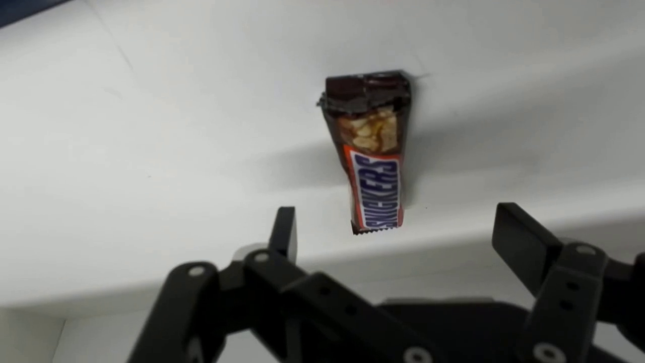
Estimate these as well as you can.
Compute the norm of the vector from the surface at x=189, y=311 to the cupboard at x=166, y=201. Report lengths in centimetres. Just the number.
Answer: 14.8
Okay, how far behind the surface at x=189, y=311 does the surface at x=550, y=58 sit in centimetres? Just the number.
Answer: 5.0
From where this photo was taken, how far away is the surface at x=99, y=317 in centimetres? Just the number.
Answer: 44.3
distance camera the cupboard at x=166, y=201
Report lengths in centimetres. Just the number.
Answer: 22.3
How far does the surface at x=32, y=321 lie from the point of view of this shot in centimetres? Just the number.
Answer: 42.4
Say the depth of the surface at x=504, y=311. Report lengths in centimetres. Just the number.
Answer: 9.0
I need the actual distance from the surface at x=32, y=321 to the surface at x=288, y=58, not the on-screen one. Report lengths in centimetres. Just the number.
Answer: 48.2
